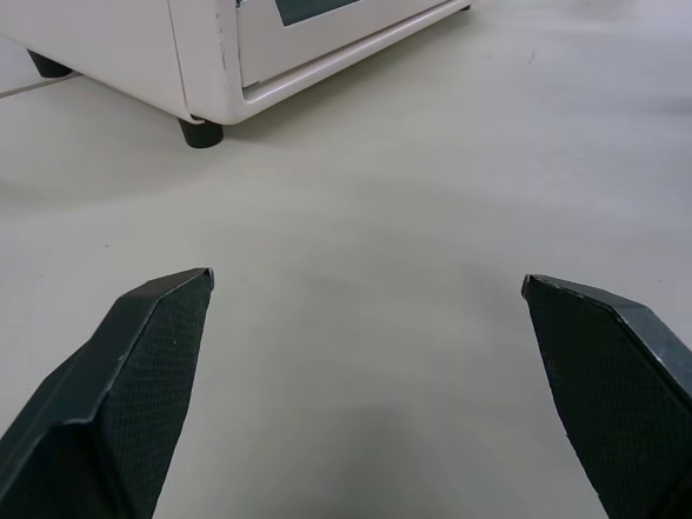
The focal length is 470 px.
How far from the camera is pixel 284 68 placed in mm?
211

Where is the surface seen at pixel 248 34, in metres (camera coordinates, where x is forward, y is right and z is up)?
(0.189, -0.040, 0.093)

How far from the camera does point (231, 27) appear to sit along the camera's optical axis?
179 mm

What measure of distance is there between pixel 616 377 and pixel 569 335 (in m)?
0.014

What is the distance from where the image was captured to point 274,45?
0.202m

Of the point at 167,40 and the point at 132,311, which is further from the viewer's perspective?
the point at 167,40

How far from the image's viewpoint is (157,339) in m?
0.071

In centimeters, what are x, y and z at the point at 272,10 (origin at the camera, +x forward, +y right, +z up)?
(19.4, -3.1, 10.6)

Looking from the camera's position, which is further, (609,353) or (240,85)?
(240,85)

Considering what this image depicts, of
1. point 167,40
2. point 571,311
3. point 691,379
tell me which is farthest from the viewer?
point 167,40

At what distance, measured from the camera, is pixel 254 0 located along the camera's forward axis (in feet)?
0.605

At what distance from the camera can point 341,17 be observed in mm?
230

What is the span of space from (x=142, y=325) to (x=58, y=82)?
0.944ft

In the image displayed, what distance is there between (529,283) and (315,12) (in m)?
0.175

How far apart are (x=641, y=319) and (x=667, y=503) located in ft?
0.083

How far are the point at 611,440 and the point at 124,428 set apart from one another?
7.1cm

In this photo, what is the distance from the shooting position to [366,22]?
247mm

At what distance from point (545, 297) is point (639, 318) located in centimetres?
2.3

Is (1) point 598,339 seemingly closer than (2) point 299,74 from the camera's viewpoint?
Yes

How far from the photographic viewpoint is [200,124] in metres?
0.220

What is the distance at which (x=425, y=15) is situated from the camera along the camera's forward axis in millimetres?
296

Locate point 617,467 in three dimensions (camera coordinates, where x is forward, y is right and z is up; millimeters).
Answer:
(70, 41, -32)

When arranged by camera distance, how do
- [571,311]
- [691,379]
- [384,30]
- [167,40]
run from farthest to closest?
[384,30] > [167,40] > [571,311] > [691,379]
